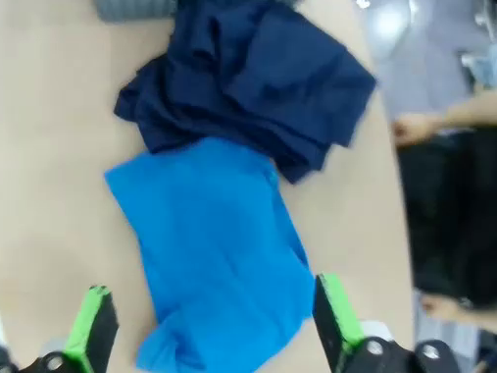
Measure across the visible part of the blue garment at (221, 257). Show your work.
Actual size ≈ 19.7 cm
Endpoints: (144, 270), (300, 244)
Size in pixels = sqrt((300 - 144)^2 + (270 - 244)^2) = 158 px
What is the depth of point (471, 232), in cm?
49.5
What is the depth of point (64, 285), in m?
0.405
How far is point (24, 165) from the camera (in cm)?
39.4
